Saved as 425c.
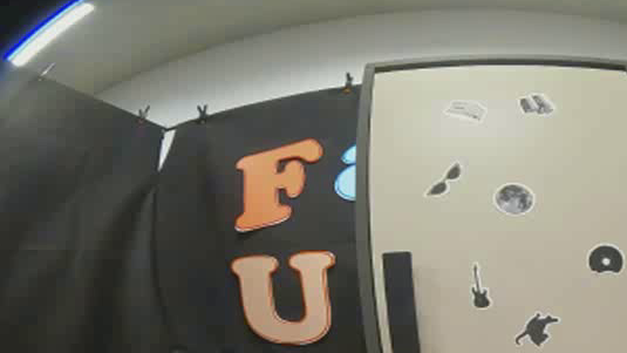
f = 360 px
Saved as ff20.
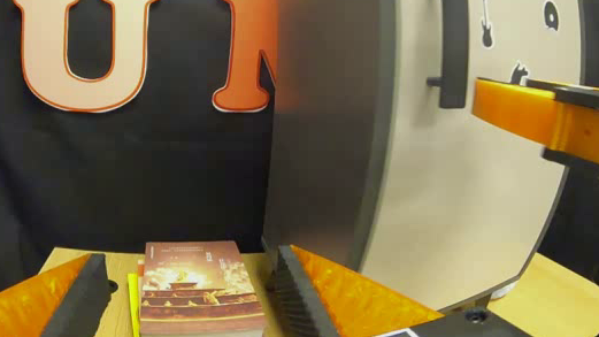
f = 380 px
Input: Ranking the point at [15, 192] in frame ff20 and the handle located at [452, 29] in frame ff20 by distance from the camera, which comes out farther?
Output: point at [15, 192] in frame ff20
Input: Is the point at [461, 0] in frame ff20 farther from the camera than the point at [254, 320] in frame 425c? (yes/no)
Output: no
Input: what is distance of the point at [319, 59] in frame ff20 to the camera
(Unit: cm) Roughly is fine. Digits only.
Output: 44
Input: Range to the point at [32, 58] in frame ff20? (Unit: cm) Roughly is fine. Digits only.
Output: 60
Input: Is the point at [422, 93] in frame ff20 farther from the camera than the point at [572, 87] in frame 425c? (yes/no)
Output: no
